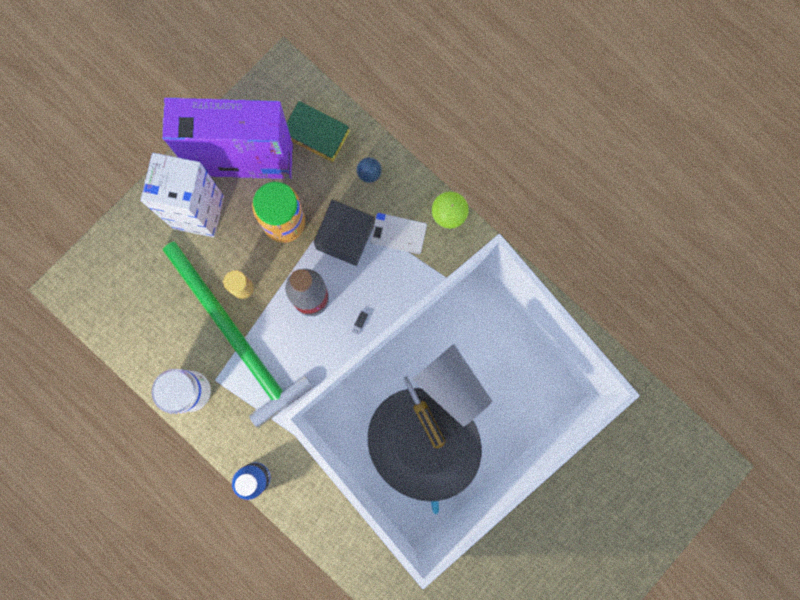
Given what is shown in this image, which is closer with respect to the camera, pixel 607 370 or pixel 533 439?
pixel 607 370

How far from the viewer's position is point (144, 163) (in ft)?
7.658

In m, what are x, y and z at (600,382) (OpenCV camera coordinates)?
(0.303, 0.125, 1.236)

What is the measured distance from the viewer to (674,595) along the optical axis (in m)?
2.261

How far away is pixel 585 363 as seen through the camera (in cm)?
123.1

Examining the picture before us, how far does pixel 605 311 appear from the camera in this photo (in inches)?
92.26

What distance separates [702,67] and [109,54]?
174.5 cm

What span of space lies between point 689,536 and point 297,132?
0.930m

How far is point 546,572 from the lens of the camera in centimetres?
132.7

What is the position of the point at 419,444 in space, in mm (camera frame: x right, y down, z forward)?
(30, 220, 1242)

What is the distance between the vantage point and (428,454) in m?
1.241

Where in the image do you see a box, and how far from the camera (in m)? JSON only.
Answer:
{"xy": [344, 232], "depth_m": 1.302}

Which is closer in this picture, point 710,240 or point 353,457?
point 353,457

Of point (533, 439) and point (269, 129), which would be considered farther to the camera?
point (533, 439)

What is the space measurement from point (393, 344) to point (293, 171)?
33.8 cm

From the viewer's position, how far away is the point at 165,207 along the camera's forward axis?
46.41 inches

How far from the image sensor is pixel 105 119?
2344 mm

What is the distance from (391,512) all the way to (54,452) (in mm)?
1302
